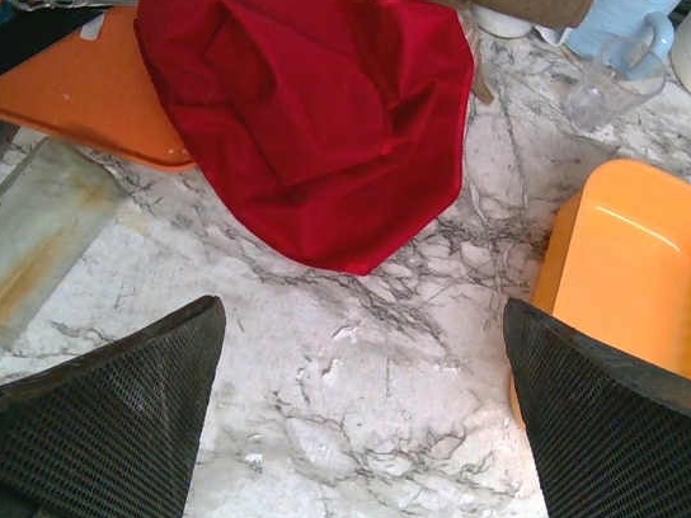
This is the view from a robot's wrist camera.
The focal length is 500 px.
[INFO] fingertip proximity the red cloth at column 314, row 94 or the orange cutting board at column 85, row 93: the red cloth
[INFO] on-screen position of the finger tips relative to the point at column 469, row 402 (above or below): above
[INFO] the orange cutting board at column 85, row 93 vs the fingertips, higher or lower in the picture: higher
